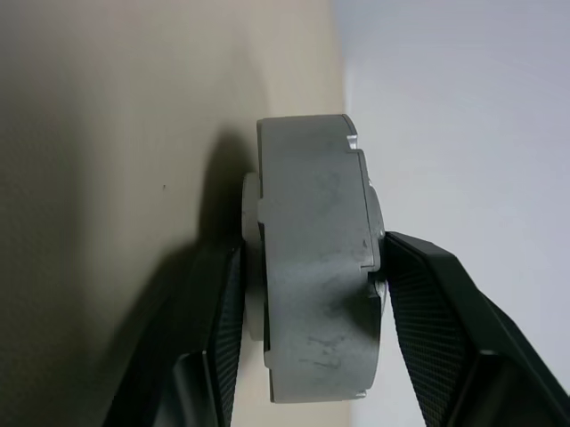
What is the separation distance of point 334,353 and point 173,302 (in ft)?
0.15

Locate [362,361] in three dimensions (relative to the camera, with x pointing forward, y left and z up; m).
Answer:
(0.091, -0.021, -0.038)

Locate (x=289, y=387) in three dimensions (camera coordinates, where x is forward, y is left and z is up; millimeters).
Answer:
(93, -2, -46)

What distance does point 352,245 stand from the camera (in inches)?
3.35

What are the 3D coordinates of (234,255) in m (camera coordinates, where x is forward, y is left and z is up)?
(0.079, 0.011, -0.009)

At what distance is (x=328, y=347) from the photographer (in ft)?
0.29

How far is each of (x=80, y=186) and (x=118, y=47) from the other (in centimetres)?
3.2

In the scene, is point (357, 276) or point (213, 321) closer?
point (213, 321)

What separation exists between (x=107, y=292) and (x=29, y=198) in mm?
23

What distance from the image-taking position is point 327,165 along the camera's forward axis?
9.4 centimetres

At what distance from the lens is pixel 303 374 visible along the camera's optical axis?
0.299 feet

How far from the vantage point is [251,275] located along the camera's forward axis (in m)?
0.09

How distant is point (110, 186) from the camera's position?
7.0 centimetres

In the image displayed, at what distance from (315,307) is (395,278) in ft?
0.07

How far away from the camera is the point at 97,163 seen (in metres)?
0.07

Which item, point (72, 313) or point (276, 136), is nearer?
point (72, 313)

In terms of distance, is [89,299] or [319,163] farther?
[319,163]

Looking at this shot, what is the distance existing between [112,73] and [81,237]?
34 millimetres

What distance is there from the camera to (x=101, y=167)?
68 mm

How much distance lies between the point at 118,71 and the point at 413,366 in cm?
9.4

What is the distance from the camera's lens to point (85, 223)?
0.07 meters
